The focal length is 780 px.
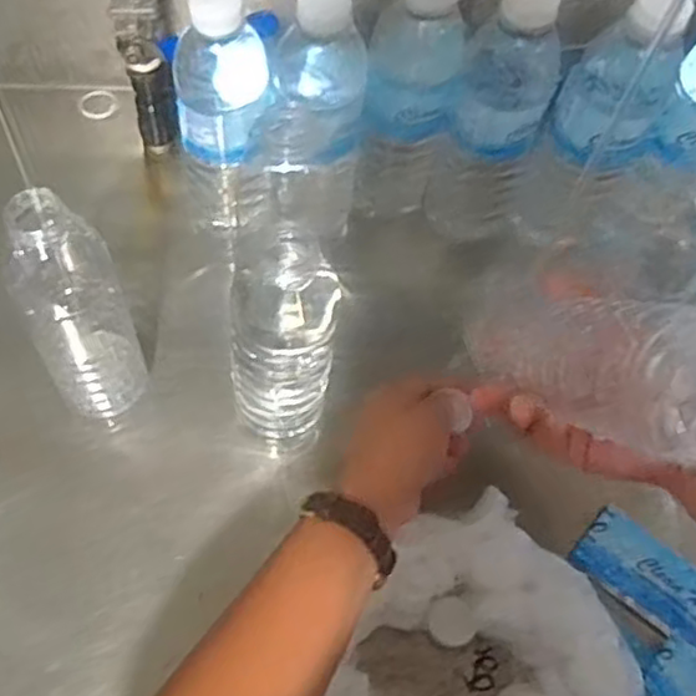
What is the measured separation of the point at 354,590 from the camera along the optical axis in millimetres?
387

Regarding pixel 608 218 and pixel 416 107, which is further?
pixel 608 218

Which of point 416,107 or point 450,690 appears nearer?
point 450,690

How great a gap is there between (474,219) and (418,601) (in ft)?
0.981

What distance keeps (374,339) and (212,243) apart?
14.9cm

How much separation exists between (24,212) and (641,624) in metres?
0.449

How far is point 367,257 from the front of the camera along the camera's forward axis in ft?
2.025

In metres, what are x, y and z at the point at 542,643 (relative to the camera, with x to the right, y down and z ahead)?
(0.113, 0.176, 0.466)

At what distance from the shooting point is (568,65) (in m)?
0.536

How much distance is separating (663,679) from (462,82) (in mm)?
393

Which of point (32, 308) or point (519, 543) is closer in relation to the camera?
point (32, 308)

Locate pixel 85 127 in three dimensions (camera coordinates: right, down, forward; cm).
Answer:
(-23.3, -19.3, 67.7)

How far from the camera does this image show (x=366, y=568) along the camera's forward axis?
396 mm

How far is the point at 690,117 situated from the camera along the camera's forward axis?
0.529 metres

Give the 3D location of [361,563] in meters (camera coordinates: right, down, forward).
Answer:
(0.006, 0.110, 0.394)

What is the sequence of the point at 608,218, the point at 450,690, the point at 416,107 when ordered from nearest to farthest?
the point at 450,690, the point at 416,107, the point at 608,218

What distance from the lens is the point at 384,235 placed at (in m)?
0.624

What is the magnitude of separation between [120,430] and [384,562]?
0.243 metres

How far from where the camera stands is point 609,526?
536 mm

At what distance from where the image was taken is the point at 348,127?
518 mm

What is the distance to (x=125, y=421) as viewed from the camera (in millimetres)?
562

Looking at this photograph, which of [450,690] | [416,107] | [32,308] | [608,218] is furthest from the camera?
[608,218]

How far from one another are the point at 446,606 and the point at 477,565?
1.43 inches
